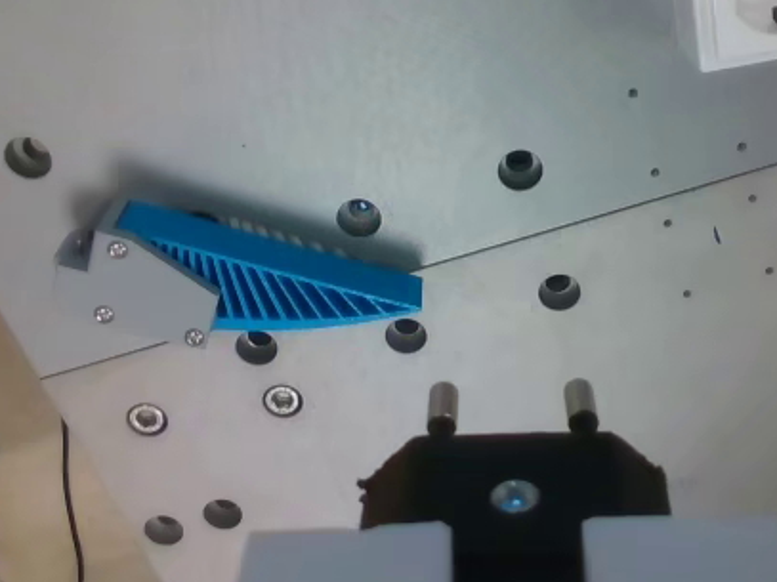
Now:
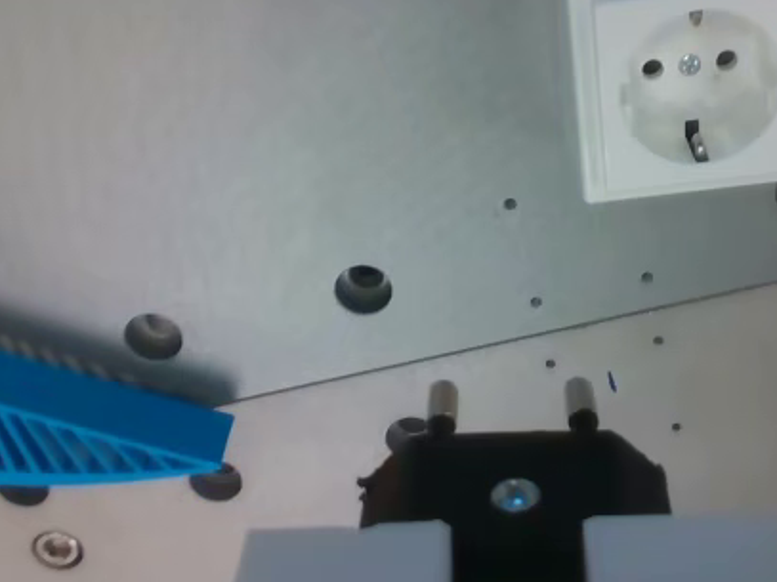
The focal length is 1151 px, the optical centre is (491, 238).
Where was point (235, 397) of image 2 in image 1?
[422, 264]
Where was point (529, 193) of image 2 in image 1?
[647, 81]
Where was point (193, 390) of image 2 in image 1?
[390, 260]
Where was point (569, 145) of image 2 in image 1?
[679, 41]
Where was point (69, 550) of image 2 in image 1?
[291, 401]
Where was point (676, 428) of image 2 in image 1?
[769, 272]
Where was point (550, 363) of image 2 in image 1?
[668, 223]
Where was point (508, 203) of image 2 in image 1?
[631, 92]
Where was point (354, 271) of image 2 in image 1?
[511, 156]
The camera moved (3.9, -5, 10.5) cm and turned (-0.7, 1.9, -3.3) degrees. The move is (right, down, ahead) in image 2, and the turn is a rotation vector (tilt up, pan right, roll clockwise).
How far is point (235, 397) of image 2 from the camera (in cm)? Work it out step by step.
Match in image 1: (422, 264)
Lens distortion: small
Without the rotation = (422, 264) rotated by (0.7, -1.9, 3.3) degrees = (383, 245)
Parallax in y = 245 - 397 = -152 px
Pixels from centre = 245 - 238 = 7 px
Depth = (focal length * move down - pixels from centre * move ahead) / parallax = (1151 * (-5) - 7 * 10.5) / (-152) = (-5755 - 73.5) / (-152) = -5828.5 / (-152) = 38.3 cm
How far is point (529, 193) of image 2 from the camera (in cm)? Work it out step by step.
Match in image 1: (647, 81)
Lens distortion: small
Without the rotation = (647, 81) rotated by (0.7, -1.9, 3.3) degrees = (618, 75)
Parallax in y = 75 - 193 = -118 px
Pixels from centre = 75 - 238 = -163 px
Depth = (focal length * move down - pixels from centre * move ahead) / parallax = (1151 * (-5) - (-163) * 10.5) / (-118) = (-5755 - (-1711.5)) / (-118) = -4043.5 / (-118) = 34.3 cm
